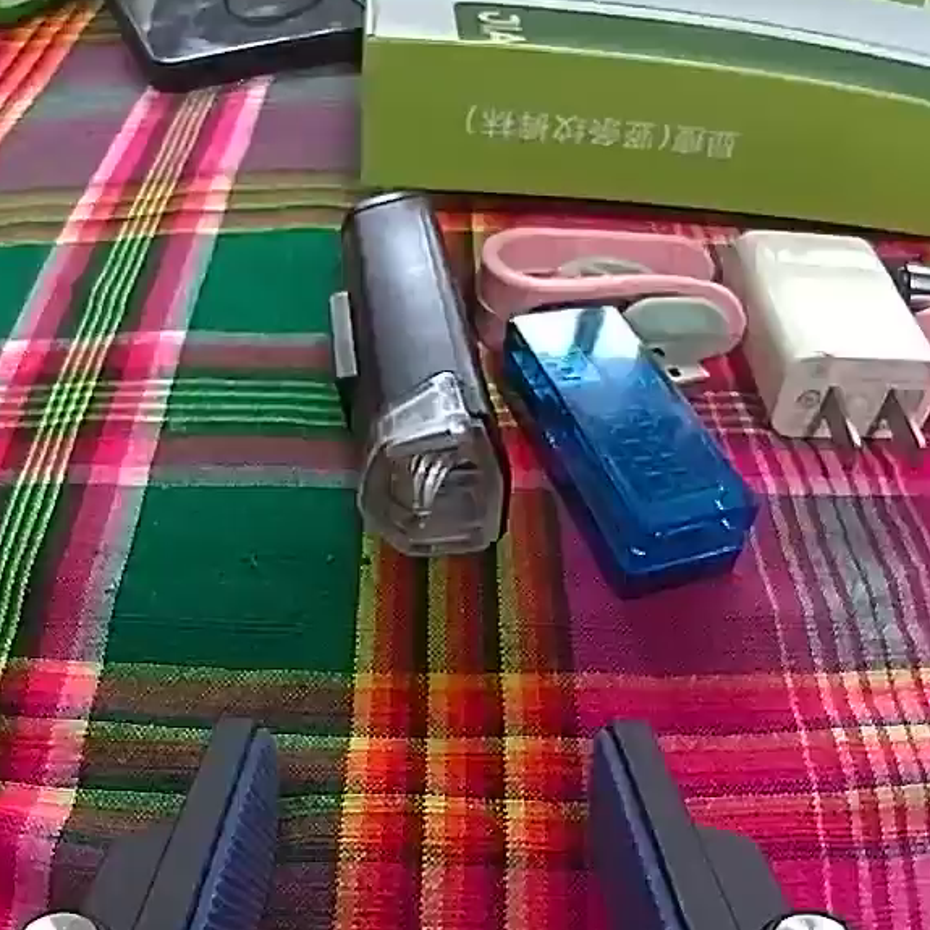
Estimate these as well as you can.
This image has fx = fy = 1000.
Pulling the translucent blue USB meter to centre it in the picture: is the leading edge its right or left side?
1: right
2: left
2

Which would a tape measure from the camera show a smaller reading for, the translucent blue USB meter or the black phone?
1: the translucent blue USB meter
2: the black phone
1

From the camera's angle, does the black phone head right if it's pushed away from the translucent blue USB meter?
1: yes
2: no
2

With y measured downward from the top of the image, whose center has the higher y number, the black phone or the translucent blue USB meter?
1: the black phone
2: the translucent blue USB meter
2

